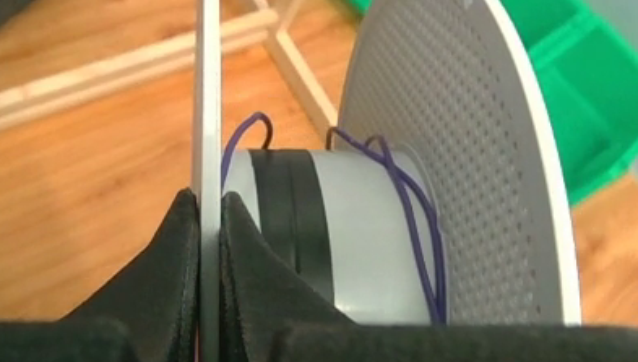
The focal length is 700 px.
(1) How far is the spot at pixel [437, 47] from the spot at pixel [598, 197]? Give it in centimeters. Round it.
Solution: 60 centimeters
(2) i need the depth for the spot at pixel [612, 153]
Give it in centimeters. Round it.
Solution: 70 centimeters
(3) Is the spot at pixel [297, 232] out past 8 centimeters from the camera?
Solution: yes
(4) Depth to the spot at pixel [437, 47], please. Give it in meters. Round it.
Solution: 0.18 meters
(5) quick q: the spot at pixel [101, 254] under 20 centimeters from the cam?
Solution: no
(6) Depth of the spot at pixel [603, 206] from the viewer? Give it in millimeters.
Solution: 733 millimeters
